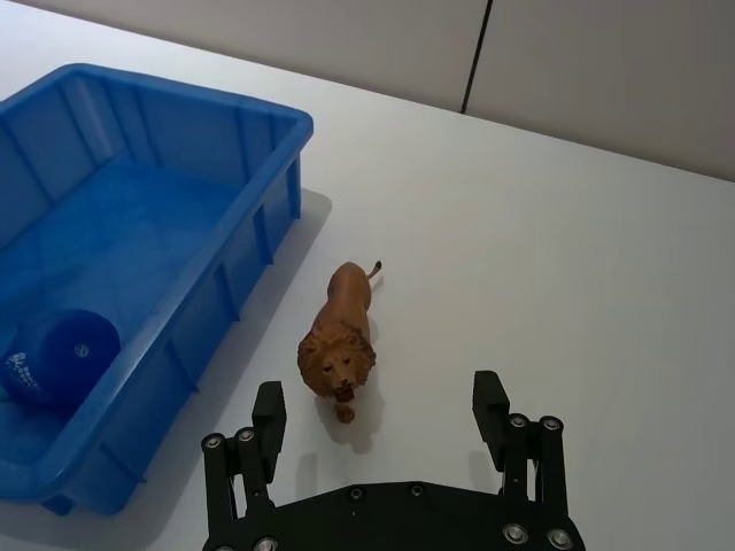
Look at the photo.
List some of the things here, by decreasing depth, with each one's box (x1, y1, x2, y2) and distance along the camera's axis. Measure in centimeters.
blue plastic bin: [0, 65, 312, 514]; 31.4 cm
blue ball: [0, 310, 121, 412]; 18.6 cm
brown lion figurine: [297, 262, 381, 424]; 17.5 cm

